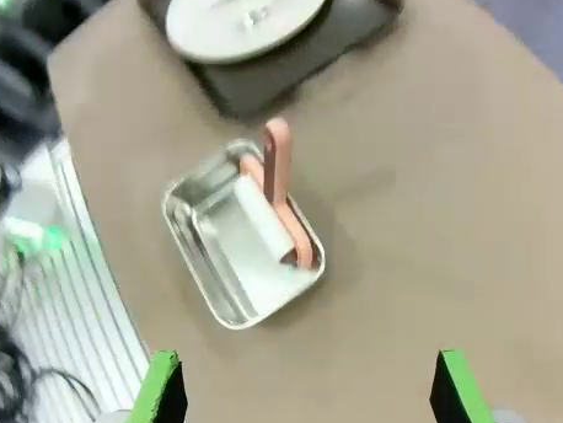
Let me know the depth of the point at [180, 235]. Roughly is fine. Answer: 48 cm
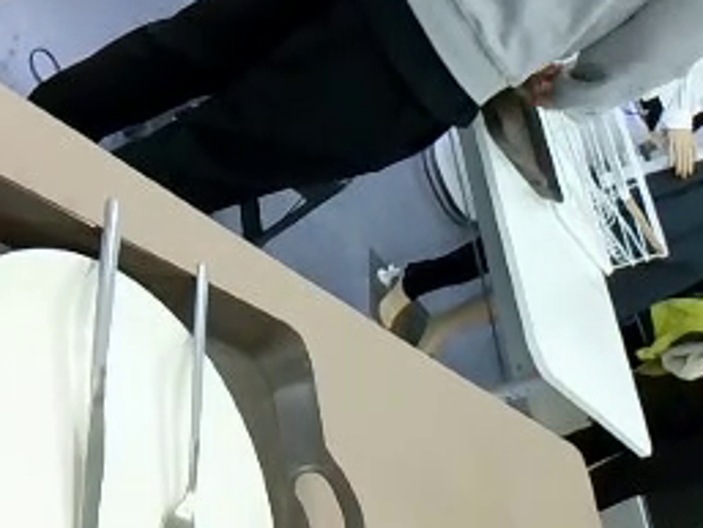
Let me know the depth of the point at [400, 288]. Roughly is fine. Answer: 311 cm
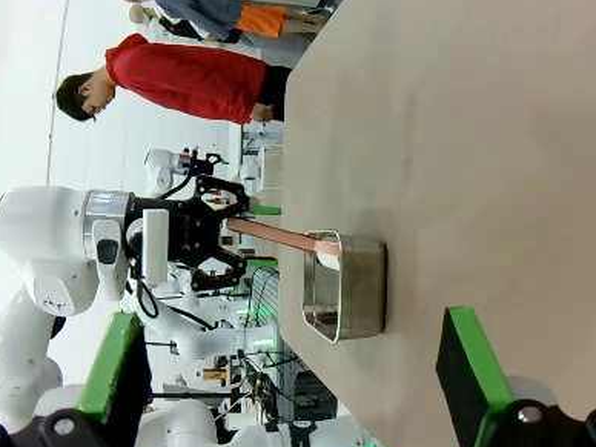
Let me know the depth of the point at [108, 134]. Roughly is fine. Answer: 458 cm
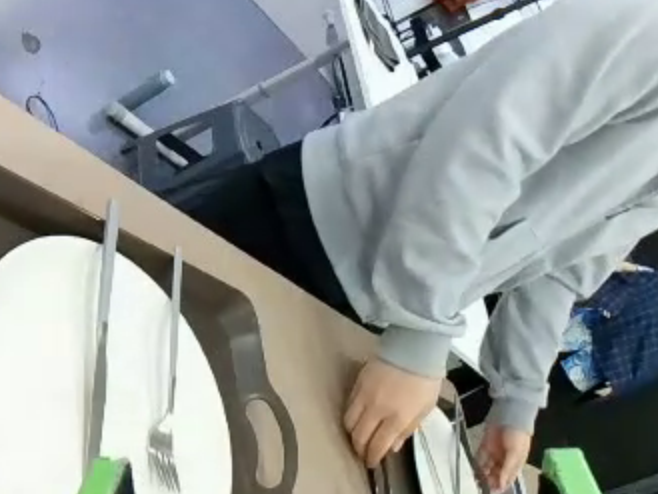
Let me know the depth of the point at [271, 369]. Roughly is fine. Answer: 73 cm
